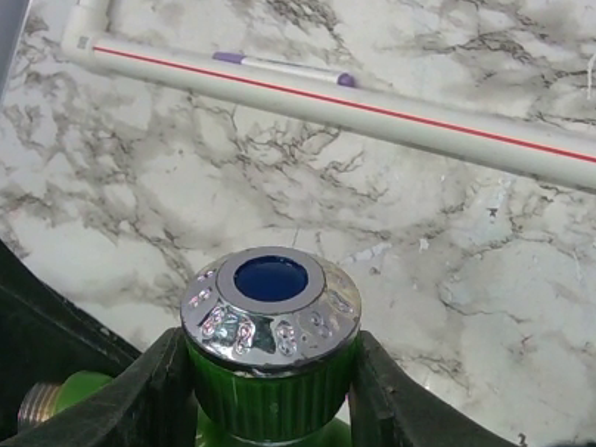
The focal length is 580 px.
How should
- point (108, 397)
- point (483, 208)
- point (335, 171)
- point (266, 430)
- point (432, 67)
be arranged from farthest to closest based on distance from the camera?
point (335, 171) → point (432, 67) → point (483, 208) → point (266, 430) → point (108, 397)

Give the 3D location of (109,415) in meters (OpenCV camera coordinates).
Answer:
(-0.029, 0.030, 0.087)

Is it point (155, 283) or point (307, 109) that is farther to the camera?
point (155, 283)

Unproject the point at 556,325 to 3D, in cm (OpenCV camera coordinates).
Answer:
(14.8, 5.8, 32.7)

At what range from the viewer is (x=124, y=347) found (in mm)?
493

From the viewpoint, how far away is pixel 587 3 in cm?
33.9

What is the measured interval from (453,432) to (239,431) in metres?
0.058

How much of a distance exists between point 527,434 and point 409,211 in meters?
0.153

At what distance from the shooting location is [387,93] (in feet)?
1.294

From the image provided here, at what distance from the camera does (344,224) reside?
40.1 centimetres

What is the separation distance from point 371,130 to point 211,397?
0.300m

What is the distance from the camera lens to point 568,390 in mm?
319

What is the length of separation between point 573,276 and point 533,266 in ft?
0.073

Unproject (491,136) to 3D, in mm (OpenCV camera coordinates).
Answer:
(117, -52, 353)

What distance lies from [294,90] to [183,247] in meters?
0.153

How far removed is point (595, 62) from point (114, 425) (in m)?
0.340

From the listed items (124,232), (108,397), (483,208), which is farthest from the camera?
(124,232)

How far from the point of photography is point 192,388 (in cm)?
12.1

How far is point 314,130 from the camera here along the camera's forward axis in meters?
0.421

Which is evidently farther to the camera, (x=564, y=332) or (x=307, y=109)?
(x=307, y=109)

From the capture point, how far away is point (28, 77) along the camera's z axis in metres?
0.596

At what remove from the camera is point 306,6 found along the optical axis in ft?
1.429

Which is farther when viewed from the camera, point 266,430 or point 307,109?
point 307,109
